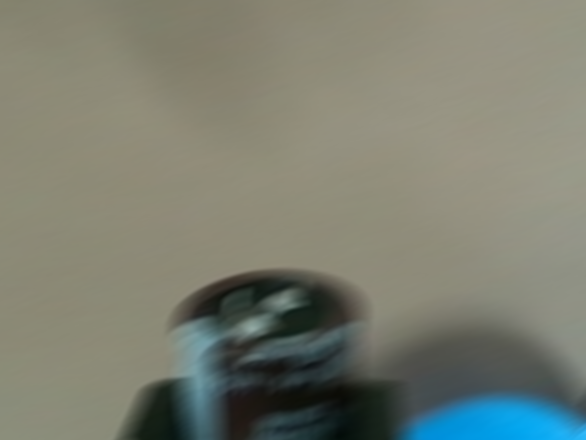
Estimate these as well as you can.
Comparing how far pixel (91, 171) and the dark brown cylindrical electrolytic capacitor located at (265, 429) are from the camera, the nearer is the dark brown cylindrical electrolytic capacitor located at (265, 429).
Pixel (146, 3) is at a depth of 286 mm.
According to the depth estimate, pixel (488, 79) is 272 mm from the camera.
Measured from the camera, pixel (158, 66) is 292 mm away.
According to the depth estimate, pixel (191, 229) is 306 mm from the camera.
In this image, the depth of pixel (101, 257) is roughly 316 mm.
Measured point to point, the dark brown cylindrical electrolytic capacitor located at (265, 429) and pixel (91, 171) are 187 mm apart.
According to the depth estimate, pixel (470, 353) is 299 mm from the camera.
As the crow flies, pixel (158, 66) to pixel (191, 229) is 58 mm.
